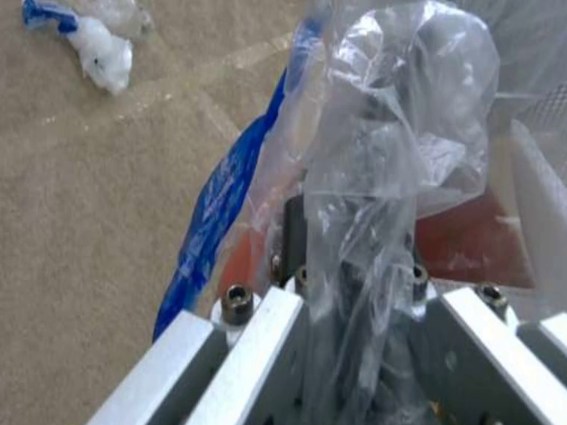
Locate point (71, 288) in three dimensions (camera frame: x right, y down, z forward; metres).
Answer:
(-0.237, 0.063, 0.420)

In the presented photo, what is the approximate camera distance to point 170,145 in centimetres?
60.0

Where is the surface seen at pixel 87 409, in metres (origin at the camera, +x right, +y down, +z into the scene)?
(-0.193, 0.145, 0.373)

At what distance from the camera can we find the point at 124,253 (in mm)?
470

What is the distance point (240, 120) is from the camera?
72.4 cm

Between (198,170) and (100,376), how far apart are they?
0.281m

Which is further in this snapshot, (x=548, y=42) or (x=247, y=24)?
(x=247, y=24)

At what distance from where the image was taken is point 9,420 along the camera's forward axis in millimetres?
343

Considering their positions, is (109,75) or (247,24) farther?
(247,24)

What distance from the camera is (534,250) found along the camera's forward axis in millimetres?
201

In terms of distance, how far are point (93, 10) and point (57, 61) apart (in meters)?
0.106

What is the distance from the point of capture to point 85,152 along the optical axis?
51.6 centimetres

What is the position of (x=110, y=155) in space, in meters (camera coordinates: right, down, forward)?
(-0.249, -0.062, 0.534)

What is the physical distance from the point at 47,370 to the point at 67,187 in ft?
0.594

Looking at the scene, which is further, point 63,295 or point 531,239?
point 63,295

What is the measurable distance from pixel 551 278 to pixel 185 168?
0.507 metres

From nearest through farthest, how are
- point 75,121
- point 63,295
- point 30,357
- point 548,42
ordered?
point 548,42
point 30,357
point 63,295
point 75,121

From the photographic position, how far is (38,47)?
0.568m

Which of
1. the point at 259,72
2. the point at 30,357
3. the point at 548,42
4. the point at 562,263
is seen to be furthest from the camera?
the point at 259,72

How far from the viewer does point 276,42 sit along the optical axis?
0.978m

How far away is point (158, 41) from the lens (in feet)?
2.368

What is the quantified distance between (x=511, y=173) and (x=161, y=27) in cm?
72.8

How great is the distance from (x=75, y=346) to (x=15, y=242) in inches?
4.52
